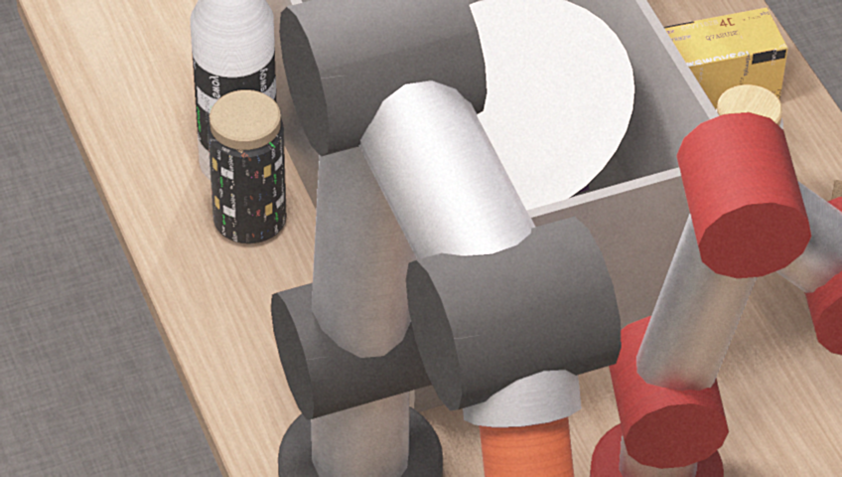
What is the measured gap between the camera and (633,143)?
2644 millimetres

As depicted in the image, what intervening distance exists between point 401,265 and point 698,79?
631 mm

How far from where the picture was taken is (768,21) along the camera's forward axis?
8.936 feet

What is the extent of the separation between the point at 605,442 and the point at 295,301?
338mm

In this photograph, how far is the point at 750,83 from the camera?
2.725 metres

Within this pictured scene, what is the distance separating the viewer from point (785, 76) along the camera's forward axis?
278.6 cm

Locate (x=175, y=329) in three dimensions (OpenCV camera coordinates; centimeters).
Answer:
(-22.3, 8.2, 256.1)

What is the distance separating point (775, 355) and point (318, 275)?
1.763 ft

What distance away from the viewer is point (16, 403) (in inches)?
143.22

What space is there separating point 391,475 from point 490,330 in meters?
0.521

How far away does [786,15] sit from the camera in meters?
4.134

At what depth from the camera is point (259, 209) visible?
2.590 metres

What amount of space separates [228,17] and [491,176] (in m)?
0.635

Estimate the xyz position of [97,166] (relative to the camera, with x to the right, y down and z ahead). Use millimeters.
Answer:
(-308, -69, 2694)

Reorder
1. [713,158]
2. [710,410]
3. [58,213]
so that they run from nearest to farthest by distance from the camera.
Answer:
1. [713,158]
2. [710,410]
3. [58,213]

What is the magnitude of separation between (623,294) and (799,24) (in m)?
1.715

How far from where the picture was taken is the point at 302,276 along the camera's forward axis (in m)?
2.605

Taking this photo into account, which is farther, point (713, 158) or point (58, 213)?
point (58, 213)

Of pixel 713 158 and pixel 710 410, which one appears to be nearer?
pixel 713 158

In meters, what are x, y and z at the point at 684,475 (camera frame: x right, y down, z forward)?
(0.223, 0.200, 2.389)

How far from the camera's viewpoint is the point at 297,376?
2.291 metres

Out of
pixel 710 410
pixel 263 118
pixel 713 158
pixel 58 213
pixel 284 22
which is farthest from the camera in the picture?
pixel 58 213
